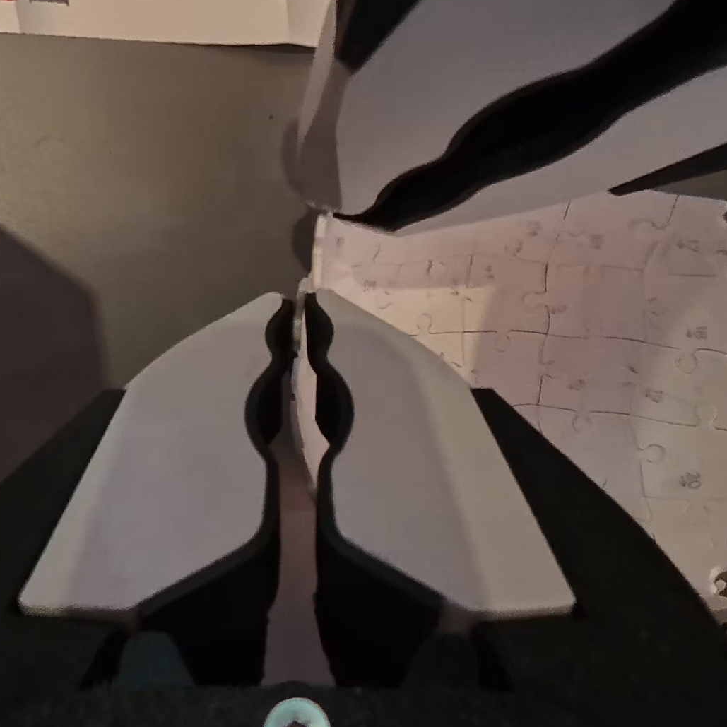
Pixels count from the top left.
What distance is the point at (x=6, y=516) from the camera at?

Depth: 0.070 m.

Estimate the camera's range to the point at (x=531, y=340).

Looks like 0.196 m.

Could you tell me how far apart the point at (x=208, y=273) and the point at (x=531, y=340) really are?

~0.108 m

